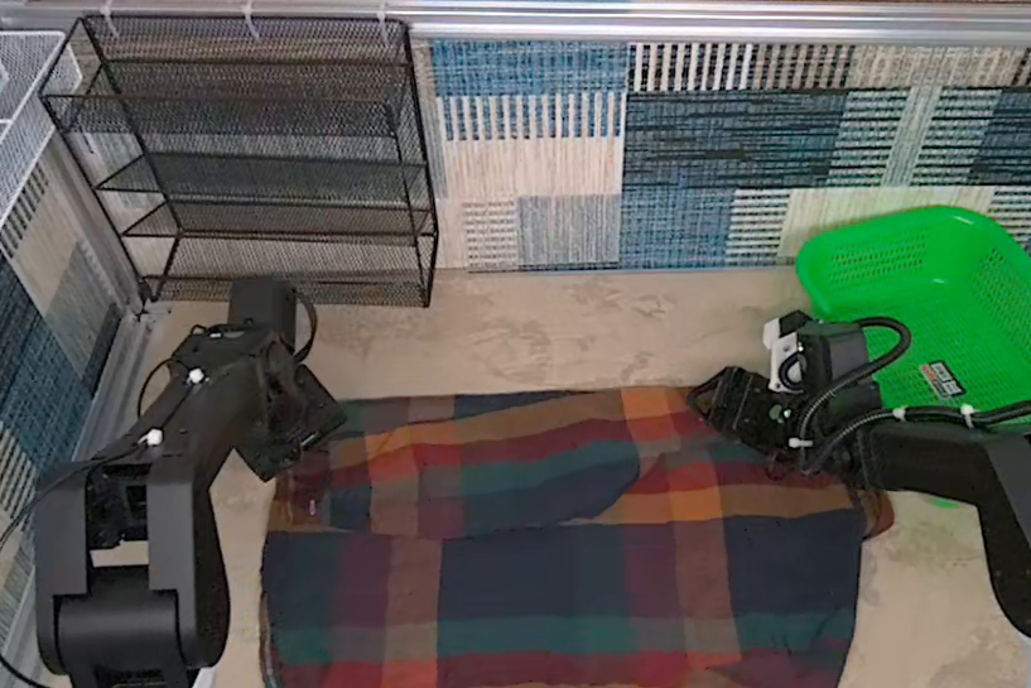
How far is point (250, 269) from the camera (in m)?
1.25
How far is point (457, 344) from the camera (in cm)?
118.0
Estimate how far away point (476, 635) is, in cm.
91.6
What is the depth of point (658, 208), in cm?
121.0
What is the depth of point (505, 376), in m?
1.14
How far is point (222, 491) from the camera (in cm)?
104.3
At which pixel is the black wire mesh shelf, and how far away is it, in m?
(232, 158), 1.128 m
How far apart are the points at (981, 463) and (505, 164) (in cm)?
70.4
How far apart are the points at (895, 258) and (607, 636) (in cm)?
60.7
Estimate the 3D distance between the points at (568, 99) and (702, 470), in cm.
44.0
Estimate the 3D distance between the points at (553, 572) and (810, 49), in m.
0.62
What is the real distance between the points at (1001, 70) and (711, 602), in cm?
66.8
